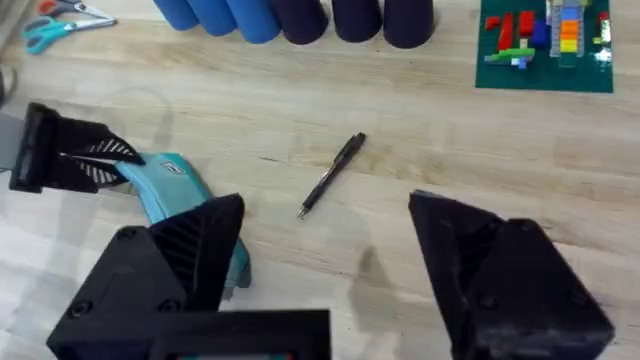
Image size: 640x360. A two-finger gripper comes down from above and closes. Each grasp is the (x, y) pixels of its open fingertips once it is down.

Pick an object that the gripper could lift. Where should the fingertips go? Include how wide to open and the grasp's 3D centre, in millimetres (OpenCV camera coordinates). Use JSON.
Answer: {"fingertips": [[499, 74], [516, 43]], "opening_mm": 52, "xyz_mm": [244, -154, 486]}

